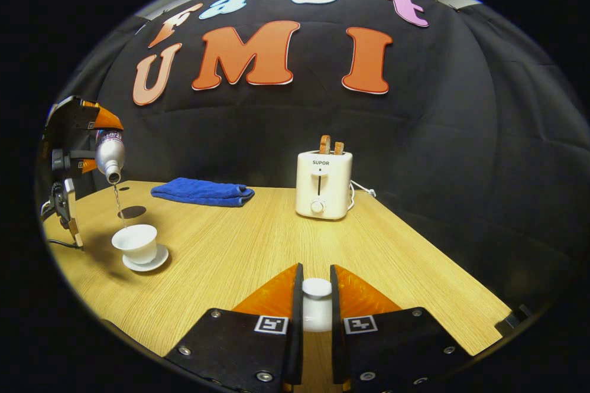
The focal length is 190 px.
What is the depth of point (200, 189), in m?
0.517
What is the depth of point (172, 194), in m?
0.479
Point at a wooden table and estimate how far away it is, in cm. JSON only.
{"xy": [242, 251], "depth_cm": 28.3}
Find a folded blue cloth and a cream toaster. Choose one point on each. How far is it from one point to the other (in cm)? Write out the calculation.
Folded blue cloth: pixel (202, 192), depth ≈ 50.8 cm
Cream toaster: pixel (322, 184), depth ≈ 42.1 cm
Difference across the image ≈ 36.0 cm
Depth difference = 50.8 − 42.1 = 8.7 cm
Total distance = √(difference across the image² + depth difference²) = √(36.0² + 8.7²) = 37.0 cm
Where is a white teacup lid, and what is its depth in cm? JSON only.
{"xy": [316, 304], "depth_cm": 9.6}
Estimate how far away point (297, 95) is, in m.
0.552
